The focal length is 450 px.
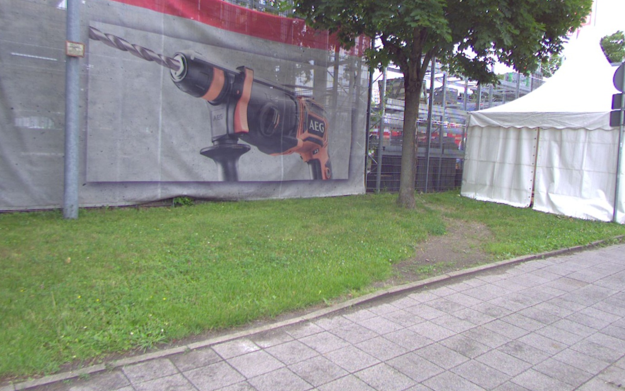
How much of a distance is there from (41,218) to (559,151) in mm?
10623

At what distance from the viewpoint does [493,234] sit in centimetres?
762

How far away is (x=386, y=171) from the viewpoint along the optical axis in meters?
12.0

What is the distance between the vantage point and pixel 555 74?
39.3ft

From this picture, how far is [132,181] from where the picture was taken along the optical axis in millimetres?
7885

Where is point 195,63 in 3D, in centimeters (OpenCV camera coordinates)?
(-220, -239, 839)

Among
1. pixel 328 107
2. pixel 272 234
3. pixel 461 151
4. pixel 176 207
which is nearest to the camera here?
pixel 272 234

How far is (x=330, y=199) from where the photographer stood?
9779mm

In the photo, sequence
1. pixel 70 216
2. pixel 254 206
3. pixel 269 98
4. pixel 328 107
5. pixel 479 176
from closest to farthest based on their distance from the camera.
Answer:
1. pixel 70 216
2. pixel 254 206
3. pixel 269 98
4. pixel 328 107
5. pixel 479 176

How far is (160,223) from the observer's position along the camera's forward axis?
6455 mm

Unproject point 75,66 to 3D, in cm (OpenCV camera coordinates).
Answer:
(-377, -197, 707)

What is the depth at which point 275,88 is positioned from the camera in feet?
31.2

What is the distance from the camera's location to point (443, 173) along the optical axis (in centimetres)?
1440

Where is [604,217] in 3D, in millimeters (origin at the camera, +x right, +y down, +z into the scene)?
(6213, 446, 9819)

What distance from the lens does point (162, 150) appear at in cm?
815

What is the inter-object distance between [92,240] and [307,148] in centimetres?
566

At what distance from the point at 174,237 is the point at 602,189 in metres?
9.14

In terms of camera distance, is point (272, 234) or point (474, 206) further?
point (474, 206)

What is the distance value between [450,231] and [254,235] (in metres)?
3.40

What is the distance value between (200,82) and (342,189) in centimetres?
428

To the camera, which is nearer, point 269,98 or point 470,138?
point 269,98

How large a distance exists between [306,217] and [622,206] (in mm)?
6947

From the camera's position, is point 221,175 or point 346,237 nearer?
point 346,237
